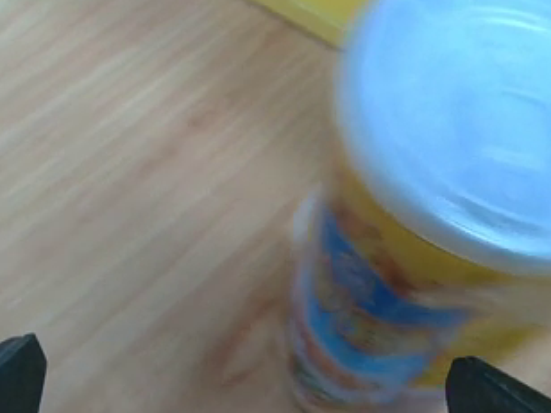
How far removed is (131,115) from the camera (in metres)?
0.292

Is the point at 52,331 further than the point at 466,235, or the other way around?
the point at 52,331

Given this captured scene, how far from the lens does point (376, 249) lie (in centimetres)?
13.6

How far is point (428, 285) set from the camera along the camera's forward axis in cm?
13.5

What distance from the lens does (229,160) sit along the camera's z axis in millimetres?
286

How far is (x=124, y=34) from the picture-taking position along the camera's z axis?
314 millimetres

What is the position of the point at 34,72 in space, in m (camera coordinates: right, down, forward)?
(-0.102, -0.057, 0.299)

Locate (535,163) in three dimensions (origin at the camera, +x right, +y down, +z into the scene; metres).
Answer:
(0.044, -0.007, 0.121)

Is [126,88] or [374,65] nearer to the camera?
[374,65]

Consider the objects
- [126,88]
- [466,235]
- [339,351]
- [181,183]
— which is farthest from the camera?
[126,88]

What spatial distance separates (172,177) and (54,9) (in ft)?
0.342

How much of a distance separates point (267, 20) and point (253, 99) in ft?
0.149

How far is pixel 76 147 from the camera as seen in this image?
0.924 feet

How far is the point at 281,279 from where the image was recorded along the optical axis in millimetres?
260

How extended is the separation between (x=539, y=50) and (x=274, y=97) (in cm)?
18.1

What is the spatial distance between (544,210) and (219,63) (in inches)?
8.46

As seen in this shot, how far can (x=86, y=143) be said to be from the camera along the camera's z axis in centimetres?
28.3

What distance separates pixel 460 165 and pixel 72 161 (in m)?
0.194

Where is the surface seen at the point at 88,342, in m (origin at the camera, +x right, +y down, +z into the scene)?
(-0.066, 0.048, 0.240)

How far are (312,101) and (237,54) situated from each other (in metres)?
0.040

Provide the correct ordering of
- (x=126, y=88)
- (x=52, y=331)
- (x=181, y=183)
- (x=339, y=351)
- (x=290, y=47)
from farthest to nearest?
(x=290, y=47) → (x=126, y=88) → (x=181, y=183) → (x=52, y=331) → (x=339, y=351)

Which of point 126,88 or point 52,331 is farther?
point 126,88

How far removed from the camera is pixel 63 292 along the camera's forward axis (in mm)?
249
